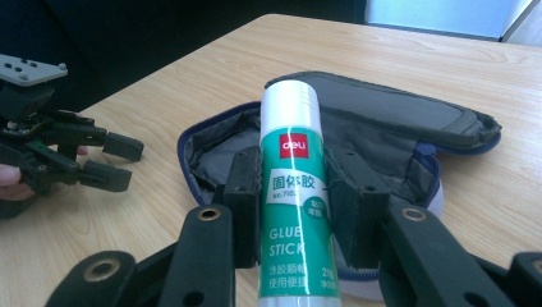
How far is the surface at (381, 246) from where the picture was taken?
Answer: Approx. 7.4 cm.
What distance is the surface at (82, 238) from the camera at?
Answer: Approx. 25.5 cm.
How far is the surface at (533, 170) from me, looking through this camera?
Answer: Approx. 21.9 cm.
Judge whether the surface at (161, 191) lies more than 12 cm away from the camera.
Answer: Yes.
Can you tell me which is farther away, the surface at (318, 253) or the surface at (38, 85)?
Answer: The surface at (38, 85).
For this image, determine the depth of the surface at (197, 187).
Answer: Approx. 22.5 cm.
